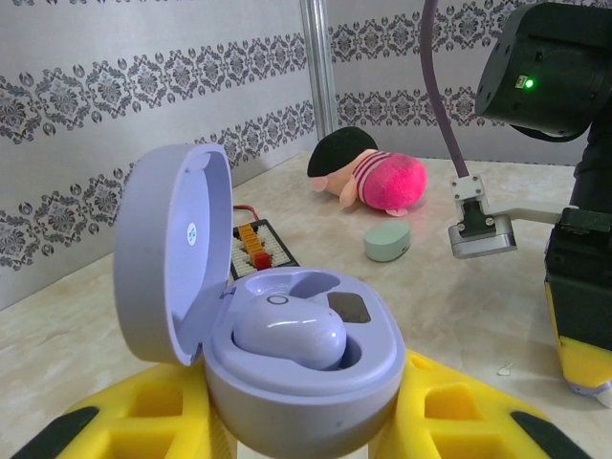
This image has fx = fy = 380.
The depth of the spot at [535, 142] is 0.644m.
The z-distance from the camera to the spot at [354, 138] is 0.543m.
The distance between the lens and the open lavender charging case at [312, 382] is 0.061m.
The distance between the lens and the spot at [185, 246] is 0.093m.
